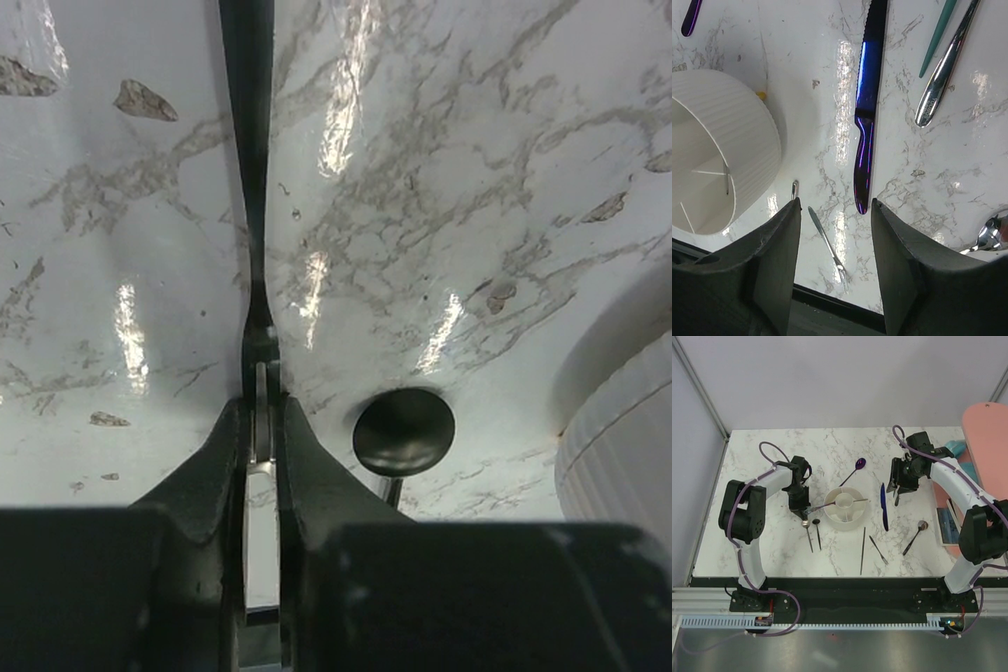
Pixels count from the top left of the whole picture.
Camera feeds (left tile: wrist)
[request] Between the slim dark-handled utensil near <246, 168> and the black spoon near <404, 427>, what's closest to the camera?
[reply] the slim dark-handled utensil
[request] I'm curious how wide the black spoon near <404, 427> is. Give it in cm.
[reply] 3.0 centimetres
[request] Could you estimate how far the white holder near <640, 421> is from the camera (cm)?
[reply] 12.0 centimetres
